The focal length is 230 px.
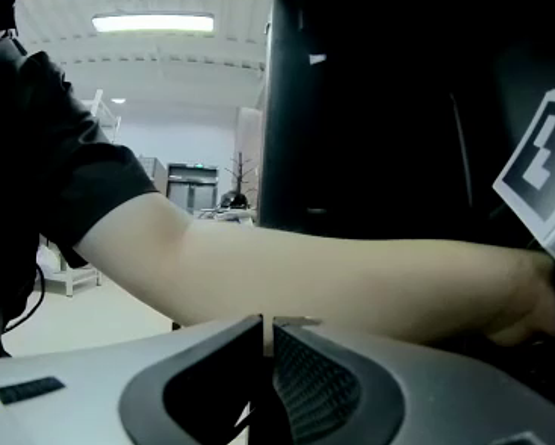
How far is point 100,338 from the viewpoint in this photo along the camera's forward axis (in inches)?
42.20

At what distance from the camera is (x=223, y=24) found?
186.0 centimetres

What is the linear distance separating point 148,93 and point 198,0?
4.481ft

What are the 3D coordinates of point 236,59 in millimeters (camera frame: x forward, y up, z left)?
(2371, 1987, 491)

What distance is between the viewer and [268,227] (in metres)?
0.228

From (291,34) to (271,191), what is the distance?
0.722 feet

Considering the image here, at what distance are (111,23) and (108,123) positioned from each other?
43.51 inches

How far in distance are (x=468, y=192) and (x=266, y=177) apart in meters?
0.300

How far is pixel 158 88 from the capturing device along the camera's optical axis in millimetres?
2426

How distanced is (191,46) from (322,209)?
2.912 metres

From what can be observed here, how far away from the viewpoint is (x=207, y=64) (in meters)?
2.409

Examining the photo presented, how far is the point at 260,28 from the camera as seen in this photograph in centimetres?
192.0

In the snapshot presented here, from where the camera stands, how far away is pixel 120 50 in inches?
76.89

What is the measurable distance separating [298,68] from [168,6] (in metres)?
2.565

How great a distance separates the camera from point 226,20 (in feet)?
5.922

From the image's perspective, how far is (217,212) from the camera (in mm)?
1445

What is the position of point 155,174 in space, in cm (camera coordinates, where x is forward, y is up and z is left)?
(312.7, 70.0, 184.8)

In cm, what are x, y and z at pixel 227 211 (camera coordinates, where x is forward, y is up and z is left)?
(143.5, 7.1, 31.9)
